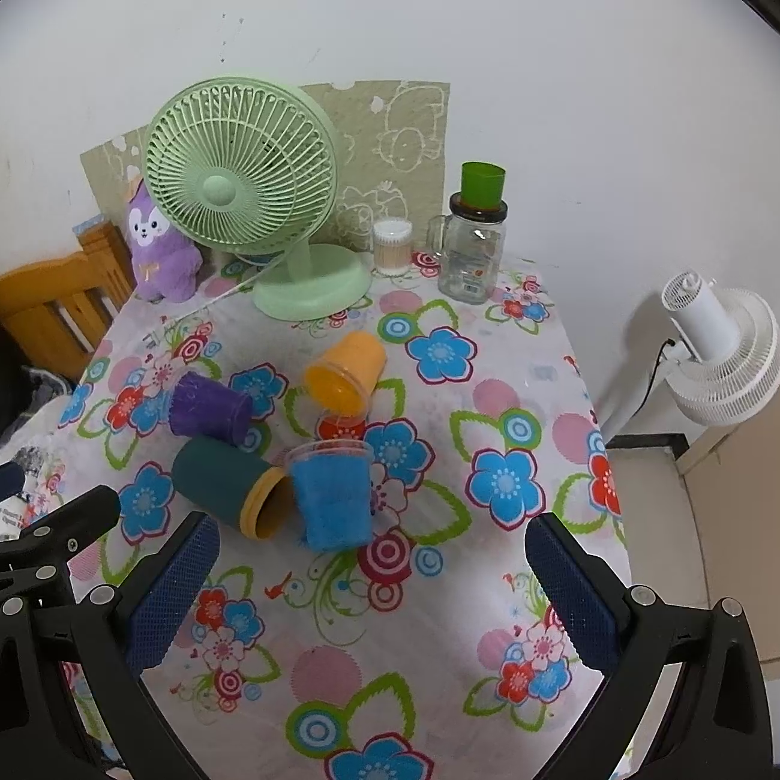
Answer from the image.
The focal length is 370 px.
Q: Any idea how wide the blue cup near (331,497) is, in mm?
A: About 62 mm across.
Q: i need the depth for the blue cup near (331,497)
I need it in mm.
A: Its depth is about 279 mm.
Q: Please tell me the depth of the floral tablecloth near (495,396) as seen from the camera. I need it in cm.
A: Roughly 39.6 cm from the viewpoint.
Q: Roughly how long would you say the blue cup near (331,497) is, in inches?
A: close to 3.4 in
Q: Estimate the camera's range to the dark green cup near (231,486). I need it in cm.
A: 29.0 cm.
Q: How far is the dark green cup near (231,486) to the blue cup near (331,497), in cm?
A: 8.7 cm
